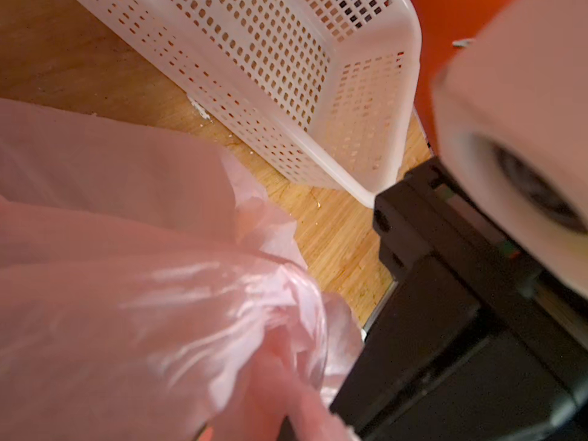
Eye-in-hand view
**What is the distance between the camera and the surface at [133, 120]?**
About 32.9 cm

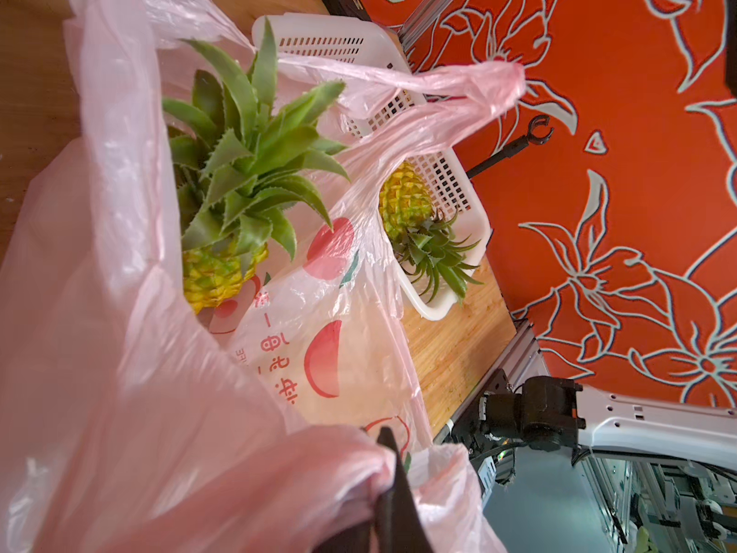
**What is the distance between the camera and the surface at [589, 526]?**
About 68.0 cm

